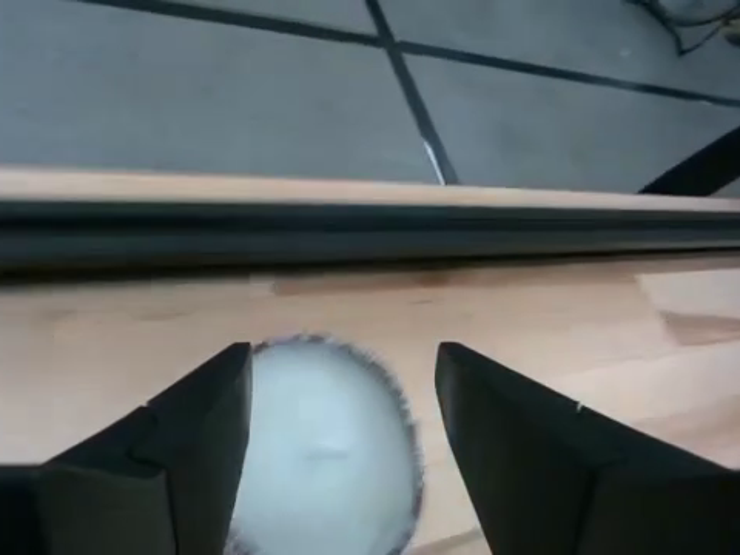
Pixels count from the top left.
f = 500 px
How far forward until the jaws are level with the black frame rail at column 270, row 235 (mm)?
77 millimetres.
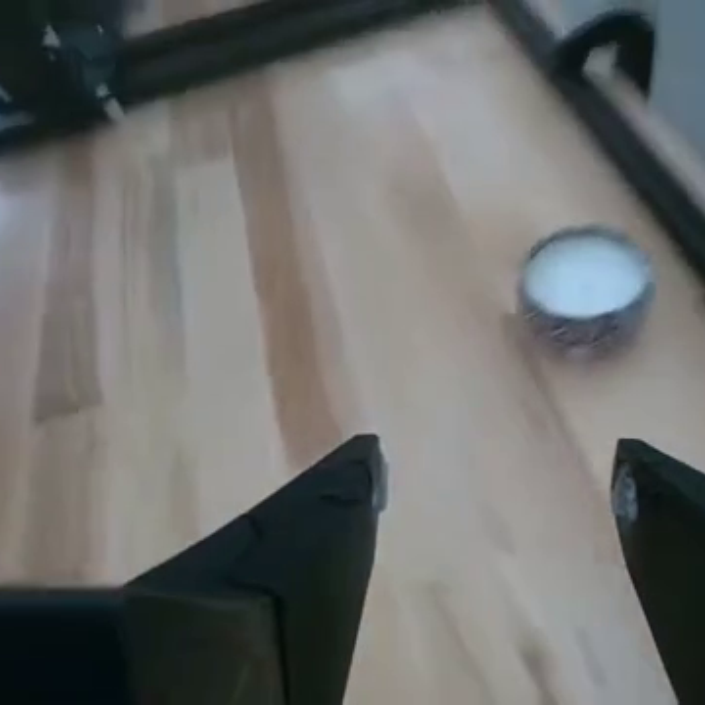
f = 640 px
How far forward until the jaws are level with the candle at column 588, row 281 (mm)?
196 millimetres.
